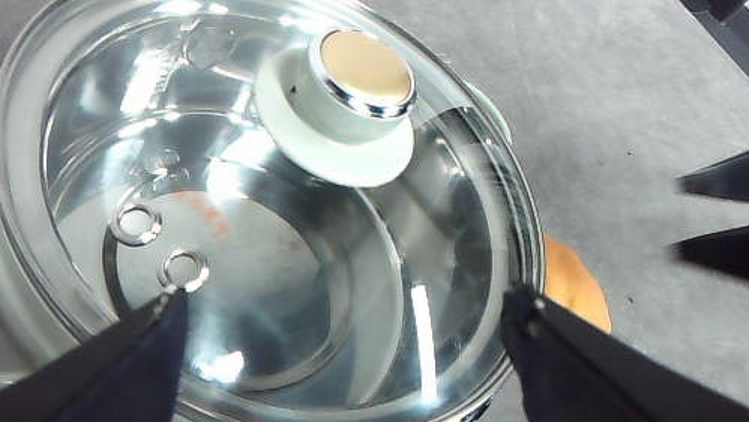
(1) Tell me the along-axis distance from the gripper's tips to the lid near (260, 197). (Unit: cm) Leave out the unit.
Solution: 27.1
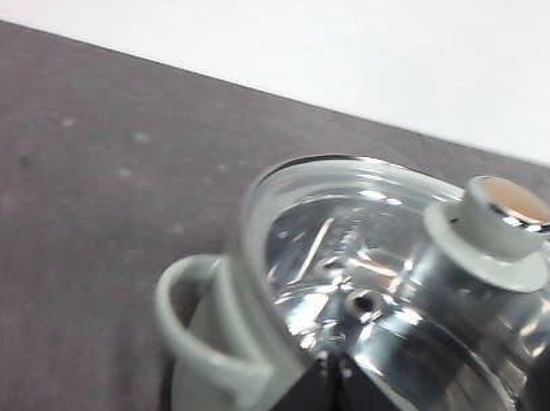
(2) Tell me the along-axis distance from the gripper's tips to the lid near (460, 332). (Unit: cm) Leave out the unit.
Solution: 26.2
